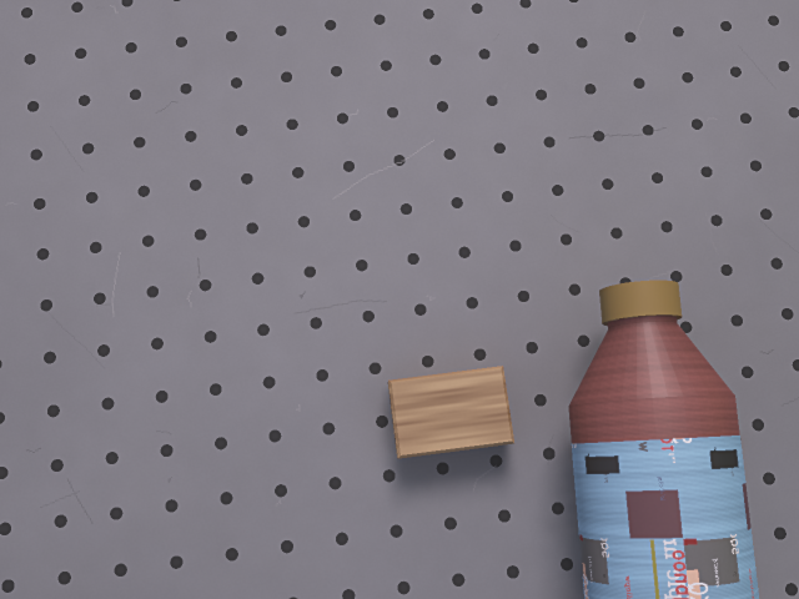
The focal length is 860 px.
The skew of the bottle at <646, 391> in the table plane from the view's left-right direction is 87 degrees.
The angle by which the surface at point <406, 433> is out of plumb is 90 degrees.
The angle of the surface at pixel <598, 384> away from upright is 26 degrees.
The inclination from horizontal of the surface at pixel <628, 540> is 40 degrees.
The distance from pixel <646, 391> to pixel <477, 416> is 69 mm.
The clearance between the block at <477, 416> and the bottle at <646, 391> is 22 mm.
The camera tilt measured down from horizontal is 80 degrees.
